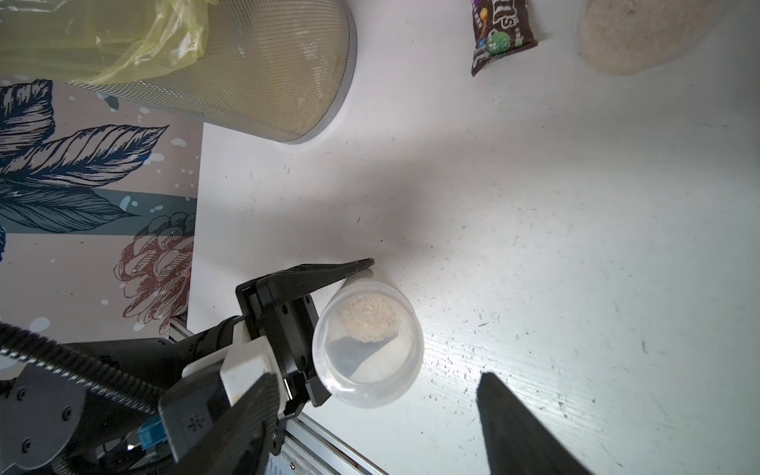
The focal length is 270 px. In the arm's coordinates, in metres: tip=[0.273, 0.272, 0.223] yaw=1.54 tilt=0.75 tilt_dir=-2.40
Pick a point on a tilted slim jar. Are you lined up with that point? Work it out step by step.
Tilted slim jar: pixel (368, 346)
Where the gripper would land if it went straight down: (492, 297)
Error right in the image: about -0.029 m
Error up in the image: about -0.003 m
Image right, in the arm's axes = (cos(yaw), sin(yaw)) = (cos(1.54), sin(1.54)) = (0.031, 1.000)
Image up, in the arm's axes = (-sin(yaw), cos(yaw)) = (-1.000, 0.031)
Move = error right * image right + error up * image up = -0.029 * (0.031, 1.000) + (-0.003) * (-1.000, 0.031) = (0.002, -0.029) m
New position = tip + move = (0.273, 0.272) + (0.002, -0.029) = (0.275, 0.243) m
Distance to move = sqrt(0.002^2 + (-0.029)^2) = 0.029 m
Lined up (within 0.02 m)? 0.029 >= 0.02, so no
